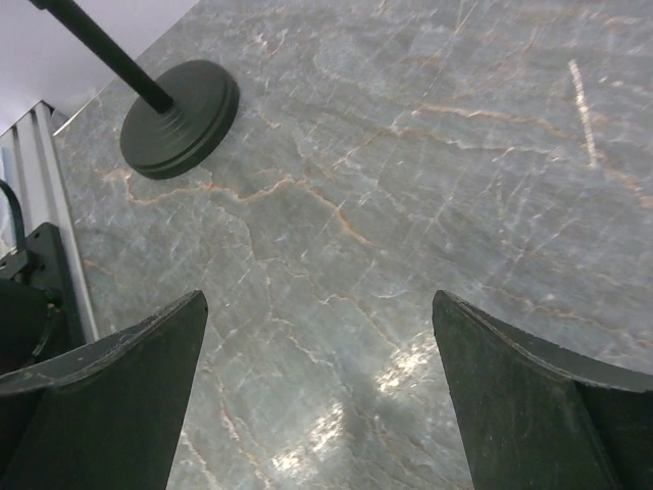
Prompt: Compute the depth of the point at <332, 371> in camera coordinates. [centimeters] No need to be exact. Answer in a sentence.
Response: The point at <332, 371> has a depth from the camera of 20cm.

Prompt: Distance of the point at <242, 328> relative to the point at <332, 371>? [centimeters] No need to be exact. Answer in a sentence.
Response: As the crow flies, the point at <332, 371> to the point at <242, 328> is 6cm.

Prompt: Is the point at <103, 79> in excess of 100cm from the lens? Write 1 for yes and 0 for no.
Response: 0

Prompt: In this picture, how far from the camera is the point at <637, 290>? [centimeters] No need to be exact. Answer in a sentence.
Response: From the lens, the point at <637, 290> is about 16cm away.

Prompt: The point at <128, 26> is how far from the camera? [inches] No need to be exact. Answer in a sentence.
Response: The point at <128, 26> appears at a camera distance of 18in.

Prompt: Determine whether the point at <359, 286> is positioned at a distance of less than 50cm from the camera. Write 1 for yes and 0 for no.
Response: 1

